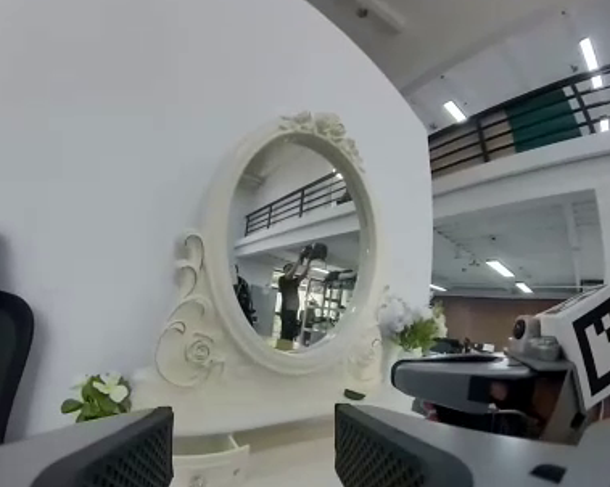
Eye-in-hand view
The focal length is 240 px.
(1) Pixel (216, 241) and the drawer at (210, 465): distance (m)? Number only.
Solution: 0.385
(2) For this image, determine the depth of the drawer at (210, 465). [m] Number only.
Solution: 0.222
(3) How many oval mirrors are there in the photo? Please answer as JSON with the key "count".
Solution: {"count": 1}
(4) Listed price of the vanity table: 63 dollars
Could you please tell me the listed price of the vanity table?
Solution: The listed price of the vanity table is 63 dollars.
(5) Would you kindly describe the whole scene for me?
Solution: A cream vanity with an ornate oval mirror stands against a white wall, with flowers and green leaves near it. The mirror reflects part of a large indoor space, and an upper level with a dark railing is visible on the right. The dark jaws of a gripper reach in from the bottom of the view.
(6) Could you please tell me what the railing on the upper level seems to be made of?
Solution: Dark painted metal
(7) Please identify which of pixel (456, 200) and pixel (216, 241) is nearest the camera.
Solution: pixel (216, 241)
